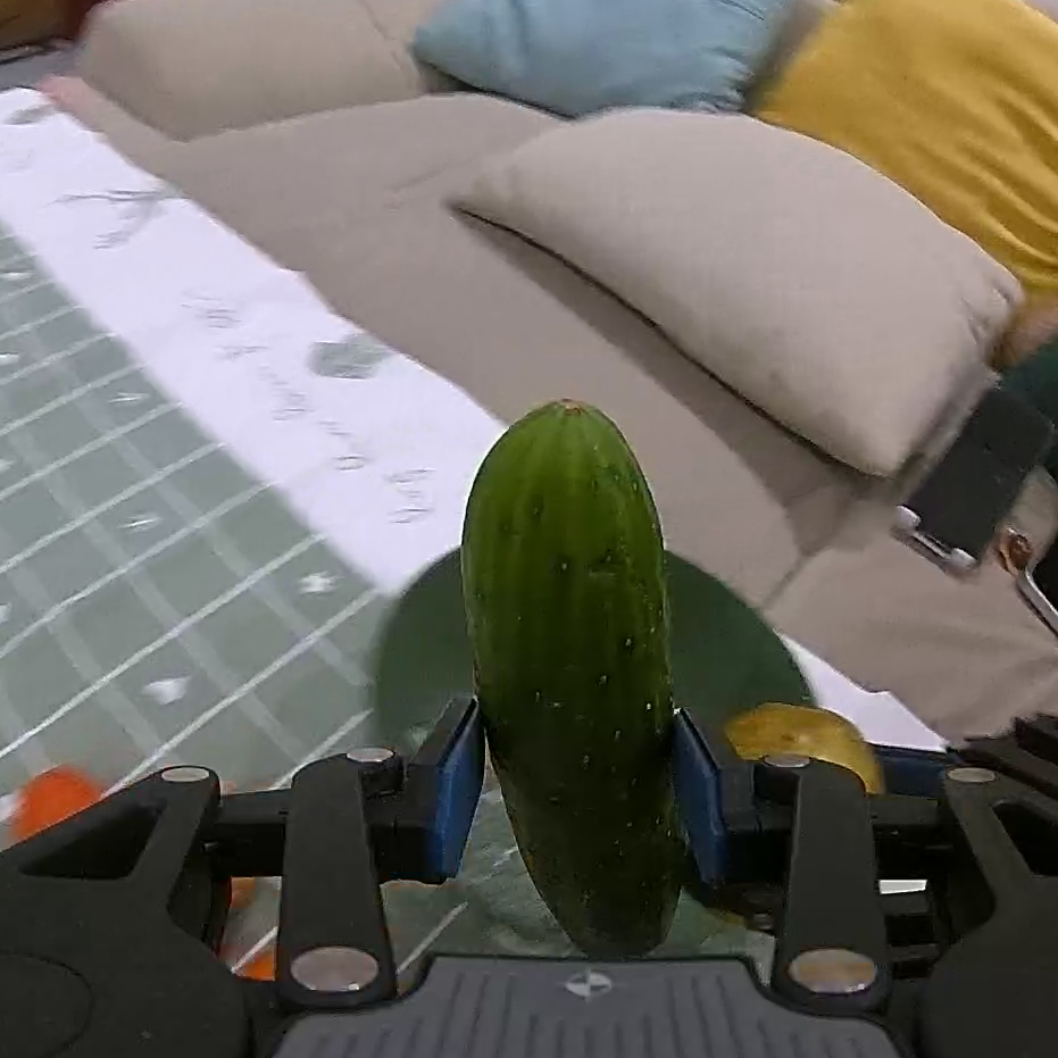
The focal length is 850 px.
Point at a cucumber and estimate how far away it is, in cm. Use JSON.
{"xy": [566, 601], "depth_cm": 11.7}
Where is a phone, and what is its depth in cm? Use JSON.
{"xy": [957, 508], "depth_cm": 56.8}
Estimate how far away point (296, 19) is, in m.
0.849
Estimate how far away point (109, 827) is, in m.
0.078
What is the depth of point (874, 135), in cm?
82.6
